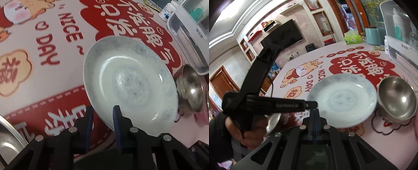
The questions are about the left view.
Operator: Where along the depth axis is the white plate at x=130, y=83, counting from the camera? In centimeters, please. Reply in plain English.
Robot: The depth of the white plate at x=130, y=83 is 17.9cm.
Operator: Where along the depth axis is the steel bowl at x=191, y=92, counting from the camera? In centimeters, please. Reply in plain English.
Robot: The depth of the steel bowl at x=191, y=92 is 20.6cm.
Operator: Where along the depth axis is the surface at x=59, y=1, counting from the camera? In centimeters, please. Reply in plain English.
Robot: The depth of the surface at x=59, y=1 is 21.2cm.
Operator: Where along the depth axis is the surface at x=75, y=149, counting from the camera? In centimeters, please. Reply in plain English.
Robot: The depth of the surface at x=75, y=149 is 6.6cm.
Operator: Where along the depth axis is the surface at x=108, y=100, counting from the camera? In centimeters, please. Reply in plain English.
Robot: The depth of the surface at x=108, y=100 is 15.4cm.
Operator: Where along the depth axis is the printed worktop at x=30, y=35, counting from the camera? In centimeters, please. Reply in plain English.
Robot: The depth of the printed worktop at x=30, y=35 is 16.1cm.
